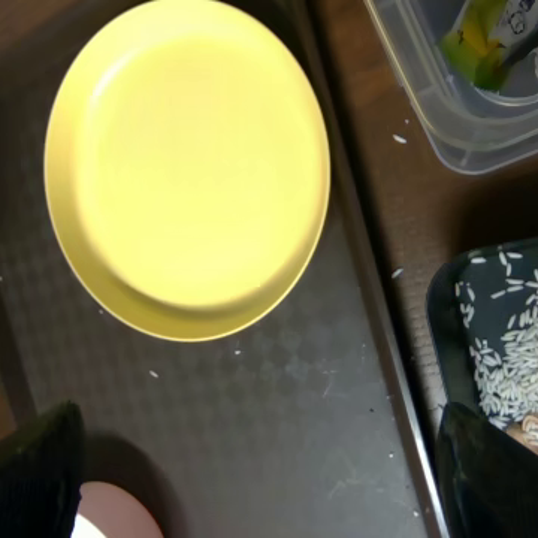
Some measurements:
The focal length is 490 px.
How far is the yellow plate at pixel (189, 151) from where the fingertips are?
Around 212 mm
